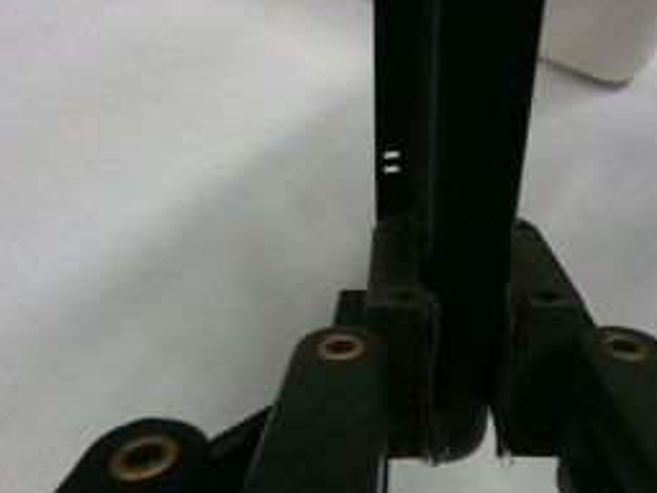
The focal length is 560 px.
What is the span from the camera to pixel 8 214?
0.243 meters

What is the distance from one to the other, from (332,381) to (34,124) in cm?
26.1

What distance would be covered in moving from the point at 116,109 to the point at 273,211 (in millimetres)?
105

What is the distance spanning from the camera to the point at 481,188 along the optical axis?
0.071m

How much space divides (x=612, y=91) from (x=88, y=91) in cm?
27.0

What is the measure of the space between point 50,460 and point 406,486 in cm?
10.8

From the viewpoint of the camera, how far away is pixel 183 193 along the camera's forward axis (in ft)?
0.808

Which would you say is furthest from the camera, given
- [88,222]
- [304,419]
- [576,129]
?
[576,129]

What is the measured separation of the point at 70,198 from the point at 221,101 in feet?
0.278

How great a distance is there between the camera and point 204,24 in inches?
13.00

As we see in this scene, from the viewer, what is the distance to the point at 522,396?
78 millimetres

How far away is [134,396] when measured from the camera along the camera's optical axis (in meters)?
0.190

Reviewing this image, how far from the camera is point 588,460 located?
6.7cm

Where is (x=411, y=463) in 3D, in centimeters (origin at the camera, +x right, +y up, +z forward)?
(2.6, -6.7, 17.1)

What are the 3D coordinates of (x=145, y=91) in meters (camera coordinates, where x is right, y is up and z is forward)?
(-0.091, 0.078, 0.292)

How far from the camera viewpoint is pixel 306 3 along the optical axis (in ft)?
1.121

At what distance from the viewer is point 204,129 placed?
27.2 cm

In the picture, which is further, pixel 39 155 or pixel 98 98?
pixel 98 98

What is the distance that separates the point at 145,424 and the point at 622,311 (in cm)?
18.8

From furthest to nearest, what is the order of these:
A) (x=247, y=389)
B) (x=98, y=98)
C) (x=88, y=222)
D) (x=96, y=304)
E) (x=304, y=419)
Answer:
1. (x=98, y=98)
2. (x=88, y=222)
3. (x=96, y=304)
4. (x=247, y=389)
5. (x=304, y=419)

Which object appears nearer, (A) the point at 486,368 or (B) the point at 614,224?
(A) the point at 486,368

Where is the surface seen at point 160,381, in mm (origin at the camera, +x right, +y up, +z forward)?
(-55, -45, 193)

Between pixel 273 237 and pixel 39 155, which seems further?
pixel 39 155
